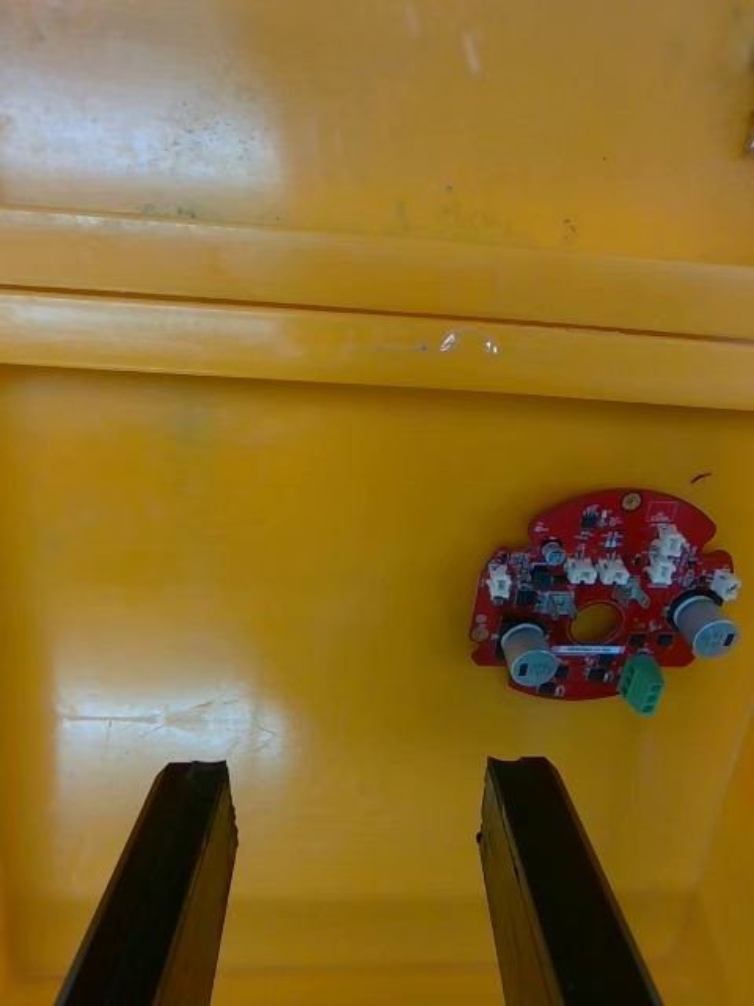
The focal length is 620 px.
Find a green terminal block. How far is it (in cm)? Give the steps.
Pixel: (643, 682)
Opposite edges: (633, 706), (651, 657)
Apparent size = √((651 - 633)² + (706 - 657)²) = 52 px
Real size ≈ 1.9 cm
Distance = focal length · real size / apparent size = 620 · 1.9 / 52 = 22.7 cm
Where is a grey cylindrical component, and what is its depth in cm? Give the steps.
Pixel: (527, 654)
Opposite edges: (515, 628), (540, 682)
Apparent size = √((540 - 515)² + (682 - 628)²) = 60 px
Real size ≈ 2.0 cm
Distance = focal length · real size / apparent size = 620 · 2.0 / 60 = 20.7 cm
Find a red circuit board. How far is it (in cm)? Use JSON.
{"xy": [627, 525], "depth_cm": 20.6}
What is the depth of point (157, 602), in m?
0.215
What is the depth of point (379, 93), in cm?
17.5
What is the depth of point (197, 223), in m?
0.123
